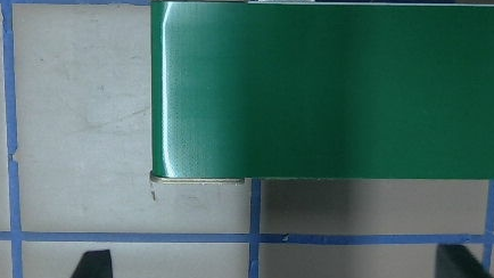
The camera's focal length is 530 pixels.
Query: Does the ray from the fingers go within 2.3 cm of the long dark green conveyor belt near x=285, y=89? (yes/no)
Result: no
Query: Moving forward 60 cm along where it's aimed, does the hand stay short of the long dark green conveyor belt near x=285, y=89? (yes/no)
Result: no
